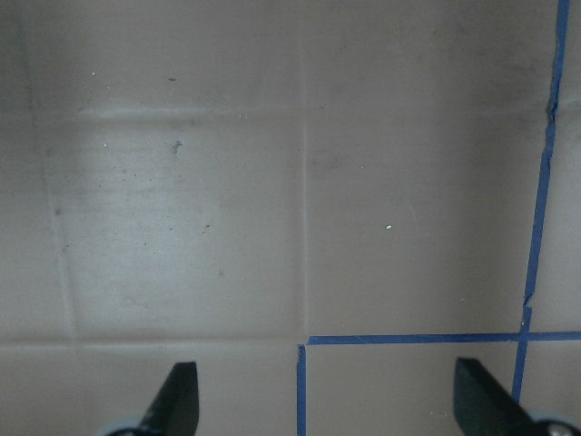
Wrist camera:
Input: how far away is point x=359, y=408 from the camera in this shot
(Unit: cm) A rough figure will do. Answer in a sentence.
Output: Point x=359, y=408 sits 46 centimeters from the camera.
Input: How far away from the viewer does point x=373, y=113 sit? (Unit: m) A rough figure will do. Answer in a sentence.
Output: The distance between the lens and point x=373, y=113 is 0.39 meters.
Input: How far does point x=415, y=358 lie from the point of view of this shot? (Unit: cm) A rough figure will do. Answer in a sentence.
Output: Seen from the camera, point x=415, y=358 lies at a depth of 44 centimeters.
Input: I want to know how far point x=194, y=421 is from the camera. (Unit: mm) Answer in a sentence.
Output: The distance between the lens and point x=194, y=421 is 142 millimeters.
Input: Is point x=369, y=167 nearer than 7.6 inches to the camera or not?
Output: Nope.
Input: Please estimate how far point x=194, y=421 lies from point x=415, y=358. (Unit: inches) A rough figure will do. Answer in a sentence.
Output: As the crow flies, point x=194, y=421 to point x=415, y=358 is 14 inches.
